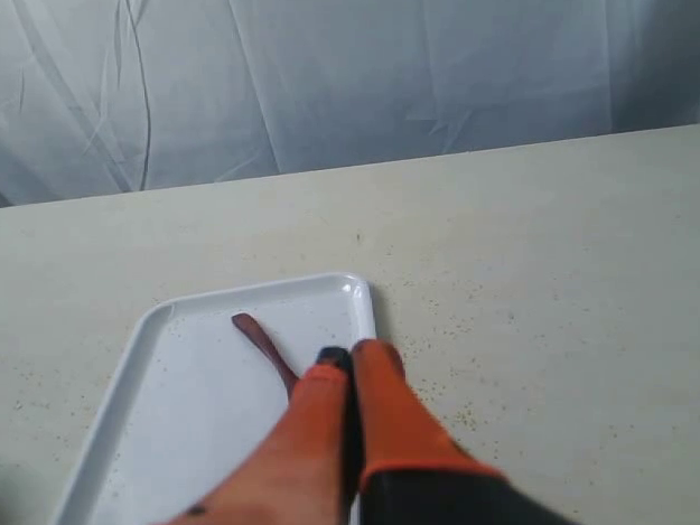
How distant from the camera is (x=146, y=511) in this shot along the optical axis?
32.4cm

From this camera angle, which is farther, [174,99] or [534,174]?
[174,99]

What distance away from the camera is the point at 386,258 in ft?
1.653

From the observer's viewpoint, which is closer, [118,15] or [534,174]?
[534,174]

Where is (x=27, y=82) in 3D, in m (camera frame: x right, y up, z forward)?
(-0.449, 0.251, 0.762)

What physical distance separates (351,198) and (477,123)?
24.6 centimetres

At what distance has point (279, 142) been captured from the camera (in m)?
0.780

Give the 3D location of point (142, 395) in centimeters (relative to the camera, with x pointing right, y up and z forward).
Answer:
(-14.8, -9.5, 40.1)

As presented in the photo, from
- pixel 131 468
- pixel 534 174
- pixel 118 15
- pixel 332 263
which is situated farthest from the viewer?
pixel 118 15

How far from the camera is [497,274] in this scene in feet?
1.509

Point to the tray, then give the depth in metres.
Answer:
(182,418), 0.378 metres

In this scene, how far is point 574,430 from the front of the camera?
32.8 centimetres

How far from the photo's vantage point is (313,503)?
0.066 m

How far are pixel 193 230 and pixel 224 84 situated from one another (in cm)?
24.7

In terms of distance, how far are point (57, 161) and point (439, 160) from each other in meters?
0.573

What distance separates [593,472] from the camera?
0.999 ft

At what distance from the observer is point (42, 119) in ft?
2.599

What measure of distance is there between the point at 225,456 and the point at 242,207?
34.3 cm
